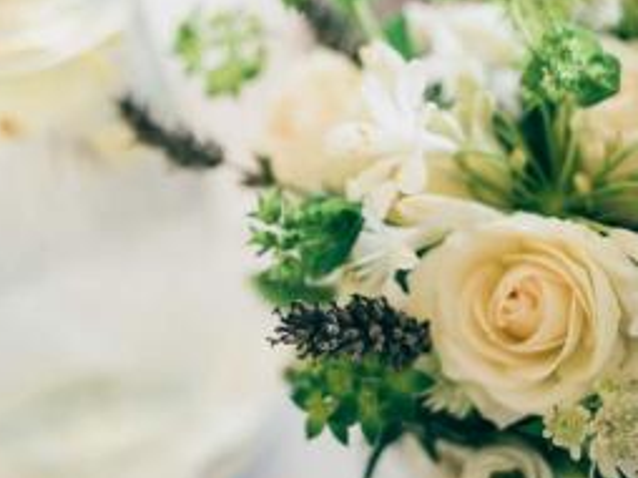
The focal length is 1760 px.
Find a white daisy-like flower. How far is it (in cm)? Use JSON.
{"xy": [388, 132], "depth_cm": 54.8}
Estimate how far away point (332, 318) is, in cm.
54.4
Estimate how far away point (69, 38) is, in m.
0.74
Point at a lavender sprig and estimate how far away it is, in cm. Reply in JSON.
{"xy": [352, 330], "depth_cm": 54.2}
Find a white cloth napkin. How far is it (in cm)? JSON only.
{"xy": [69, 471], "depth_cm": 80.6}
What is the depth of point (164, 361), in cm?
80.4
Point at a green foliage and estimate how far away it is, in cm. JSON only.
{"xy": [357, 401], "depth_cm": 57.1}
